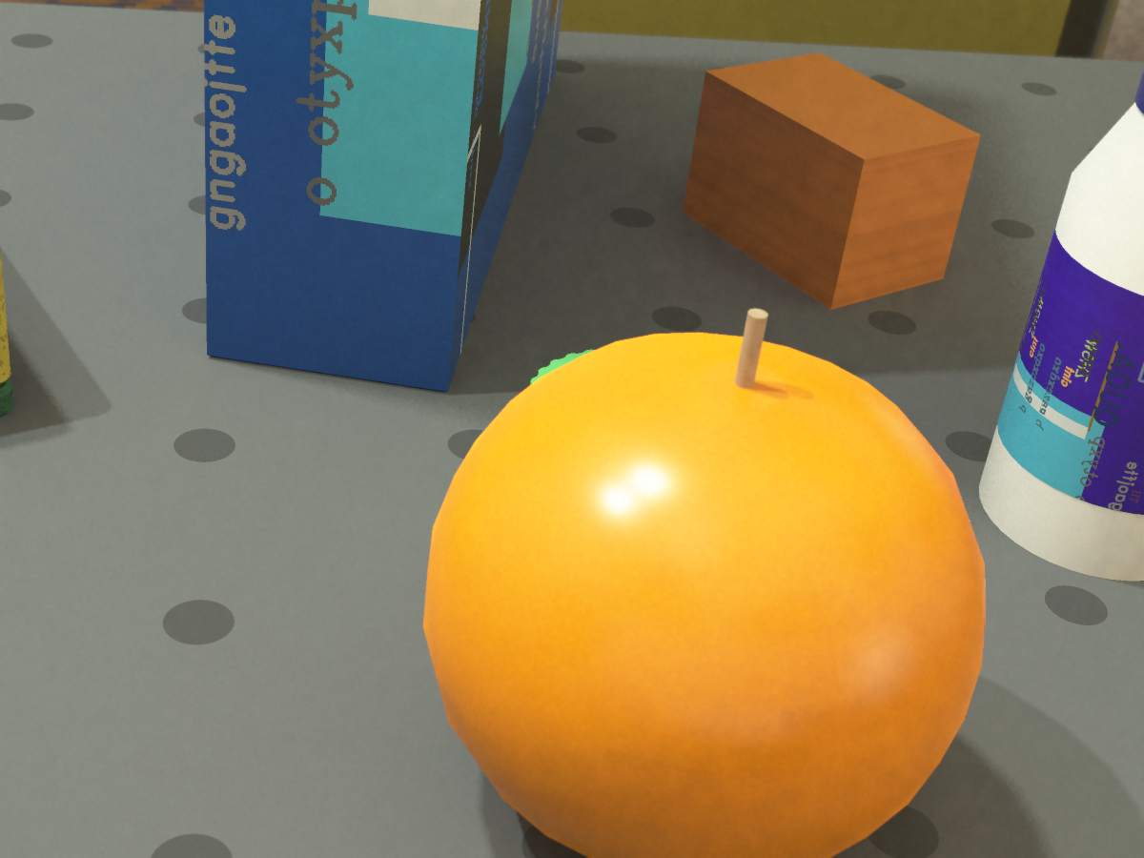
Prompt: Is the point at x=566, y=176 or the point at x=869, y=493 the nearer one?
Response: The point at x=869, y=493

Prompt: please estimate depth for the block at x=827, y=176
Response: 14.7 in

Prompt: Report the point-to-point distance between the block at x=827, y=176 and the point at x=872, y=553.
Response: 7.6 in

